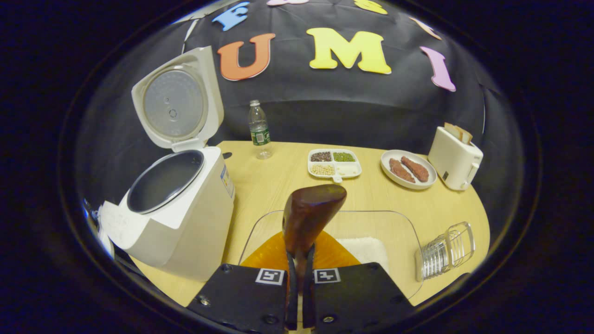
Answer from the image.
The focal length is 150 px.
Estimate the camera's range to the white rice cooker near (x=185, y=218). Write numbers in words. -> one hundred twenty-nine millimetres
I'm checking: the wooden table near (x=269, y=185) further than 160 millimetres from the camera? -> yes
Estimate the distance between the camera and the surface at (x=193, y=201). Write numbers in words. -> one hundred fifty-two millimetres
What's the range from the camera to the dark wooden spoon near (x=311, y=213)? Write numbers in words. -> seventy-four millimetres
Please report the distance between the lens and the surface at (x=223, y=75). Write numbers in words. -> five hundred thirty-four millimetres
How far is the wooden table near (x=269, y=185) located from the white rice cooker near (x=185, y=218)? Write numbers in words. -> two hundred seventy millimetres
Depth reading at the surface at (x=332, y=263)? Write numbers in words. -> seventy-nine millimetres
